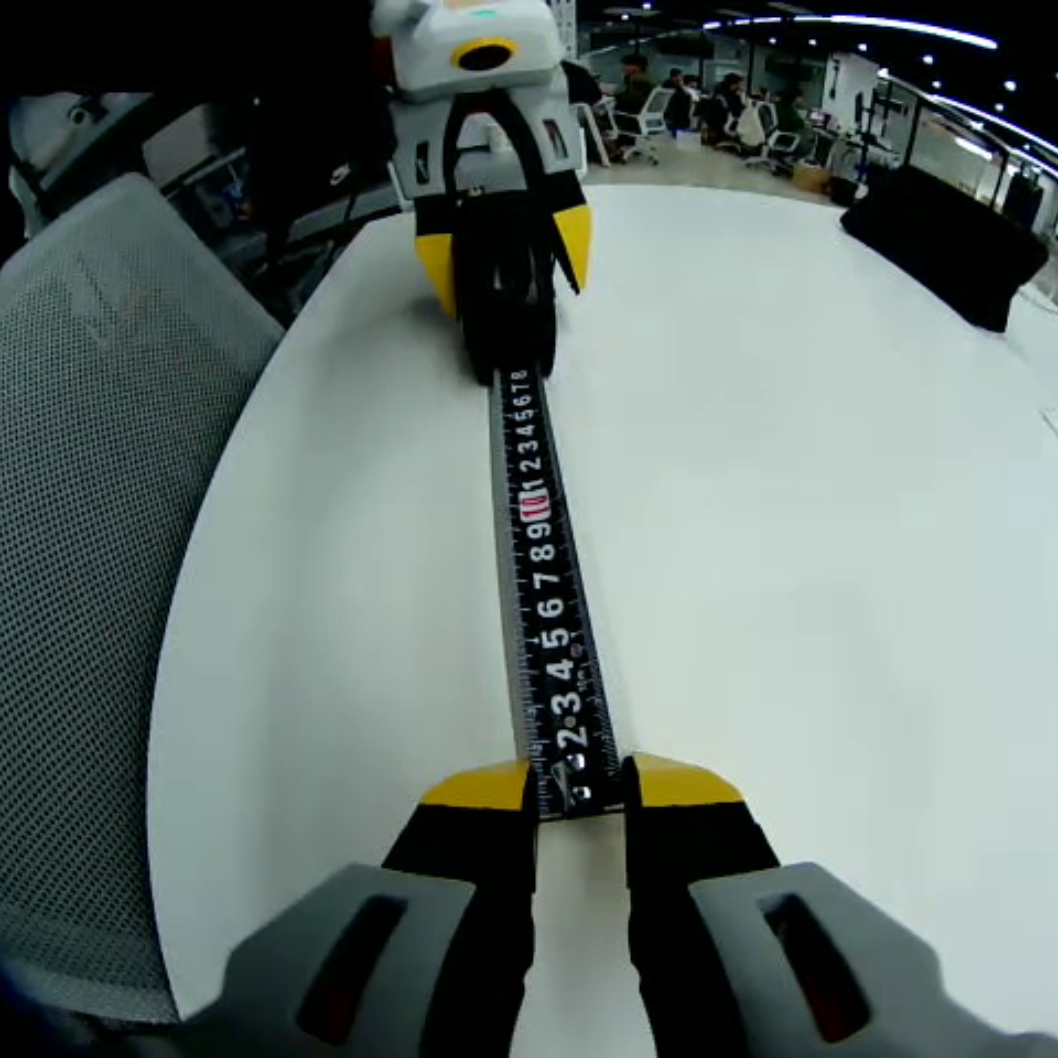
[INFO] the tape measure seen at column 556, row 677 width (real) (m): 0.025
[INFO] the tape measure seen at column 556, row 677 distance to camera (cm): 13.0
